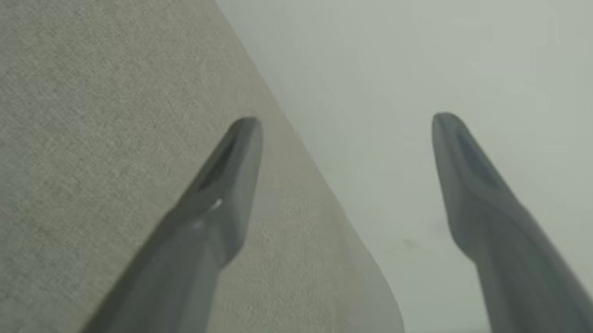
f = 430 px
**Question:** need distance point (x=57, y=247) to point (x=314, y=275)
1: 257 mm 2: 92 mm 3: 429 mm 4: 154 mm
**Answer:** 1

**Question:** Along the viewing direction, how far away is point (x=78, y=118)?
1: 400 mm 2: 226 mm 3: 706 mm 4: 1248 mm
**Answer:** 2

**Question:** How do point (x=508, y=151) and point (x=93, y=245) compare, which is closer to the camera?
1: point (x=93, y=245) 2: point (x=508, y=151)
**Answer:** 1

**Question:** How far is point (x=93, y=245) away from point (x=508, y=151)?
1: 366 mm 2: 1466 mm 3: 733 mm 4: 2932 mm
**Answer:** 3

